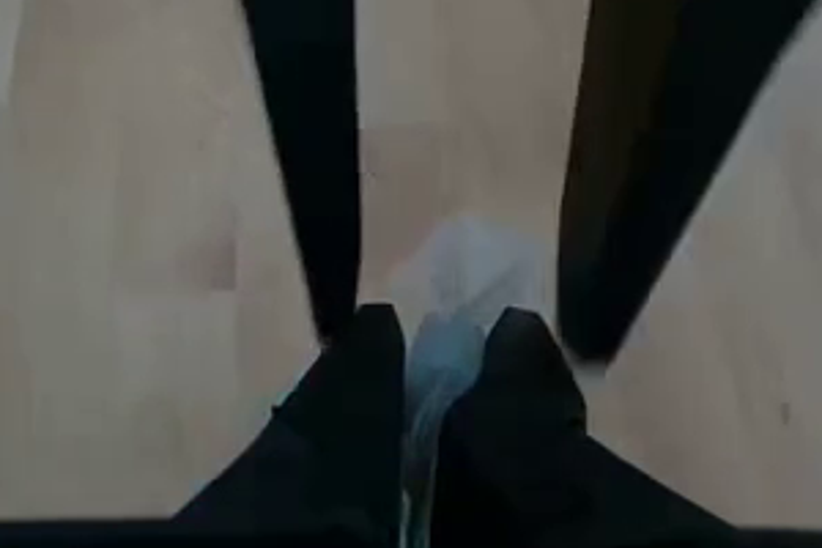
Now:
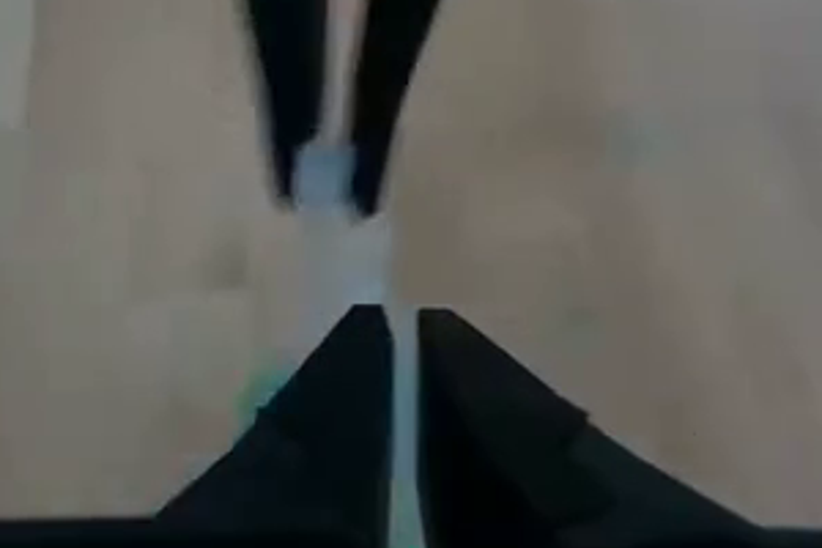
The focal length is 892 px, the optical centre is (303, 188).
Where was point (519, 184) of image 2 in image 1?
[515, 189]
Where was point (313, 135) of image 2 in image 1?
moved
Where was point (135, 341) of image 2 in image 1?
[118, 338]
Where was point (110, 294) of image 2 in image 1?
[94, 289]
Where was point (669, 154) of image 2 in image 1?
hidden
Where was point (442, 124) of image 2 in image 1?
[439, 124]
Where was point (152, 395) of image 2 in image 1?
[133, 395]
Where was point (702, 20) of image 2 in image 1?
hidden
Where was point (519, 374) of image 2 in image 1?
on the gripper
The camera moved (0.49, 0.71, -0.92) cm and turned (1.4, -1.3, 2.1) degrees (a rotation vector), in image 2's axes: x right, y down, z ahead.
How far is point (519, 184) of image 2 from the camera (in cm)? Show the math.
Same point in image 1: (515, 189)
Lens distortion: small
With the camera's turn undone = (515, 189) rotated by (-1.4, 1.3, -2.1) degrees = (537, 203)
Shift in y = 203 - 184 = 19 px
Pixels from centre = 203 - 188 = 15 px
Depth = (focal length · move down - pixels from centre · move ahead) / shift = (892 · 0.71 - 15 · (-0.92)) / 19 = (633.32 - (-13.8)) / 19 = 647.12 / 19 = 34.1 cm
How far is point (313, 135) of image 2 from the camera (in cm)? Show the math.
Same point in image 1: it moved, so can't triangulate
Estimated depth ≈ 14.5 cm
